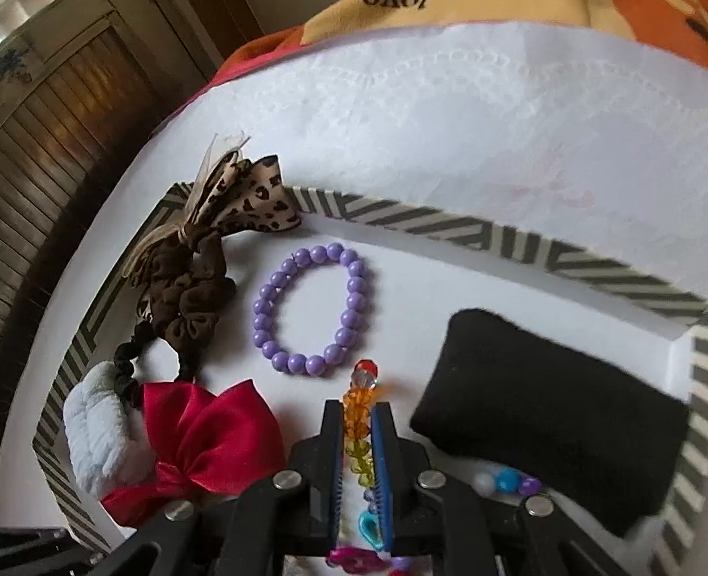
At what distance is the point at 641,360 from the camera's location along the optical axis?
0.376 feet

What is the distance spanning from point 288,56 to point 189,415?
0.890 ft

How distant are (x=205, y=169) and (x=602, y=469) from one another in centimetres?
24.3

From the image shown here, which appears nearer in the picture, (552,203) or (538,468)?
(538,468)

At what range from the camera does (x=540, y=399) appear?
0.330ft

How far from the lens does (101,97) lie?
36.0cm

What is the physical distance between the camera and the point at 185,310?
0.556ft

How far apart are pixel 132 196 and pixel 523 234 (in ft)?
1.185

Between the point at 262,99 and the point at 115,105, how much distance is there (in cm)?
35.1

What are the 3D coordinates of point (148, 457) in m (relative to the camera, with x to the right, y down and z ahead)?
(-0.102, 0.081, 0.135)

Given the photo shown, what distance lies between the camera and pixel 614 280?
113 millimetres

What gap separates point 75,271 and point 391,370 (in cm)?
35.6

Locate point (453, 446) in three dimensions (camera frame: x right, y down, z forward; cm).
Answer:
(3.7, 5.8, 11.6)

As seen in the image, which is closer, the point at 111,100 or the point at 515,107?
the point at 515,107

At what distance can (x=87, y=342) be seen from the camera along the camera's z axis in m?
0.189

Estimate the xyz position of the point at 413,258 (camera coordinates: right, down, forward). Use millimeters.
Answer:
(30, -15, 174)

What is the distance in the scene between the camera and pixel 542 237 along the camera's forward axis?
0.399 feet

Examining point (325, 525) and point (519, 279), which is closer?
point (325, 525)

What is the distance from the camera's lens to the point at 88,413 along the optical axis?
14.5 cm

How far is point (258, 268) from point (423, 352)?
0.111 metres

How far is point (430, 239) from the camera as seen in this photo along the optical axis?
0.520ft

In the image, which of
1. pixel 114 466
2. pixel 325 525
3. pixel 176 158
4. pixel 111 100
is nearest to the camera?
pixel 325 525

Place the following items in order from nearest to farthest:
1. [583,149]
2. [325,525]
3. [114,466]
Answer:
[325,525] → [114,466] → [583,149]
